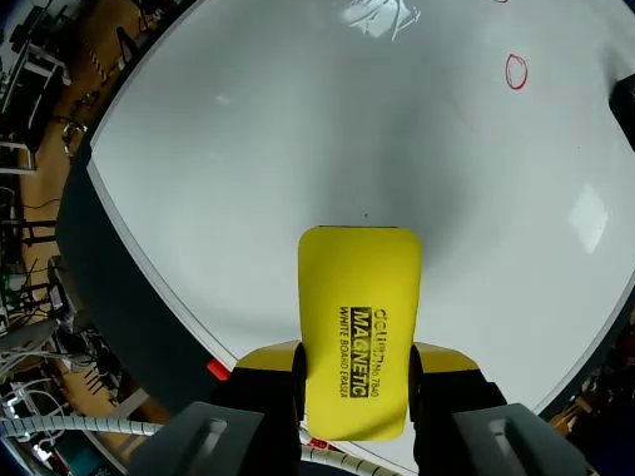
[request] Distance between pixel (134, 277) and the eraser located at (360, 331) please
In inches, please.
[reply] approx. 9.2 inches
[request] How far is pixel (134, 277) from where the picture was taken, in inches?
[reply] approx. 8.6 inches
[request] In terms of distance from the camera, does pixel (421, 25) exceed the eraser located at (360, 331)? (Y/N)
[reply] Y
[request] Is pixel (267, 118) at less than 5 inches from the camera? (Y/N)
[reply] N
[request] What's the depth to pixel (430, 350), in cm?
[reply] approx. 9.2 centimeters
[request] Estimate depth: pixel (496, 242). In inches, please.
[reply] approx. 6.3 inches
